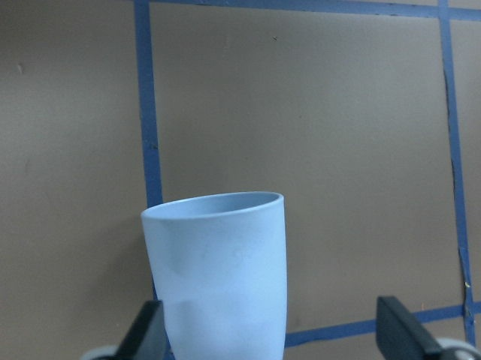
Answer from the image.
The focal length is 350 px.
Prompt: Point the gripper at the cup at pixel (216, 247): going by the camera picture, up or down?
Response: Up, in its own frame.

Prompt: Is the cup on the left or right of the gripper as seen in the photo?
Response: Left, no doubt.

Prompt: At what distance from the camera does the cup appear (m)?
Response: Roughly 0.170 m from the viewpoint.

